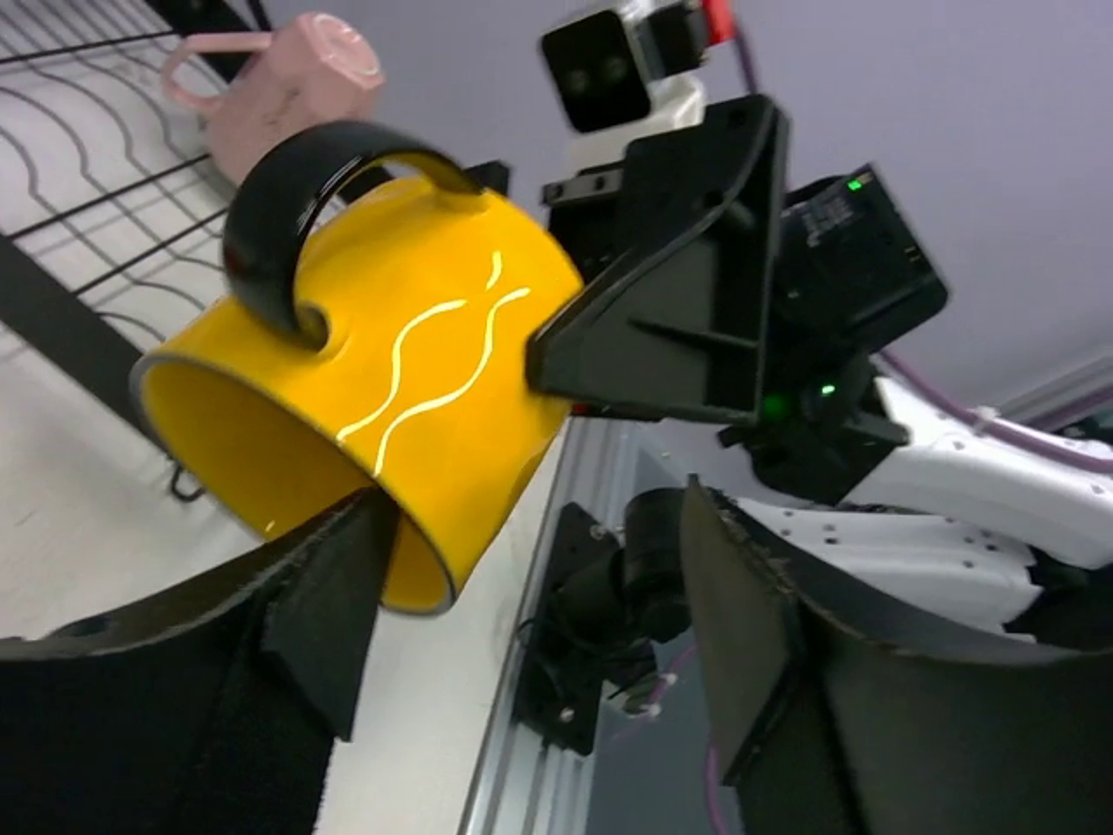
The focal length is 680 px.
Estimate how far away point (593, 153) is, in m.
0.27
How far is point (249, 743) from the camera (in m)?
0.08
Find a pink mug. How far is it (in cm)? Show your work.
Pixel: (310, 73)
Edge pixels: (203, 115), (359, 34)
Apparent size = √((359 - 203)² + (115 - 34)²) = 176 px
True size ≈ 11.6 cm
Depth = focal length × true size / apparent size = 680 × 11.6 / 176 = 44.8 cm
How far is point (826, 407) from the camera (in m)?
0.31
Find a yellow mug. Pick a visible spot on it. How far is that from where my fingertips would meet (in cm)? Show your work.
Where the fingertips would meet: pixel (530, 535), depth ≈ 14.8 cm
Yellow mug: pixel (357, 360), depth ≈ 13.7 cm
Ahead = object depth - fingertip depth = 13.7 - 14.8 = -1.1 cm
Right of the fingertips ≈ -3.4 cm
Down from the fingertips ≈ -3.7 cm
Straight-line distance = √(ahead² + right² + down²) = √((-1.1)² + (-3.4)² + (-3.7)²) = 5.1 cm
